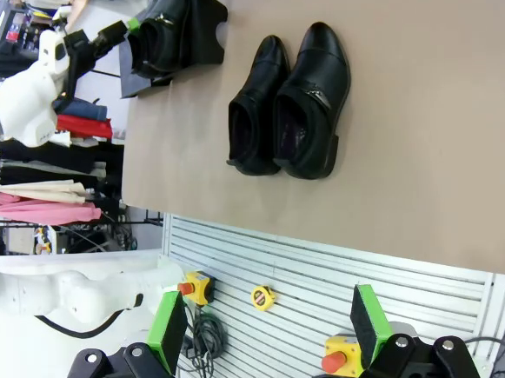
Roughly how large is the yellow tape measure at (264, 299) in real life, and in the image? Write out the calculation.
Real size ≈ 5.9 cm
Opposite edges: (254, 289), (271, 306)
Size in the image = √((271 − 254)² + (306 − 289)²) = 24 px
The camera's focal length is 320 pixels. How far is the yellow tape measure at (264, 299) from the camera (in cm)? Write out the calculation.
Distance from the camera = focal length × real size ÷ size in the image = 320 × 5.9 ÷ 24 = 78.7 cm
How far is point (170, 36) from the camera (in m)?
0.63
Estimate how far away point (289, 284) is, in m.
0.72
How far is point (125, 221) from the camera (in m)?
3.00
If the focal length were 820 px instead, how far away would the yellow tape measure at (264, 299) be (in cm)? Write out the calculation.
Distance from the camera = focal length × real size ÷ size in the image = 820 × 5.9 ÷ 24 = 201.6 cm
